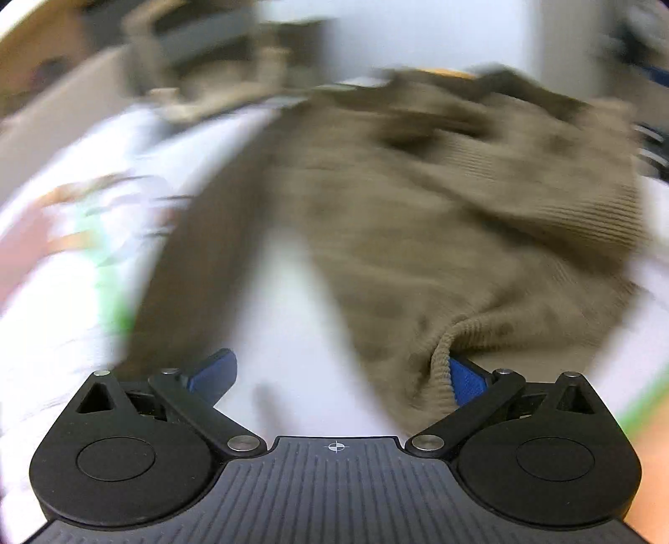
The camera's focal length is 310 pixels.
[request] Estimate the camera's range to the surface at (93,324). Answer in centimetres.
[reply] Around 20.4 cm.
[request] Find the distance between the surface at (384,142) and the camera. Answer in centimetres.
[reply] About 27.6 cm.
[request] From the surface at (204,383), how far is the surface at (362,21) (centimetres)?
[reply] approx 146.4 cm
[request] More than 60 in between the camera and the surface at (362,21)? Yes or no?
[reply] No.
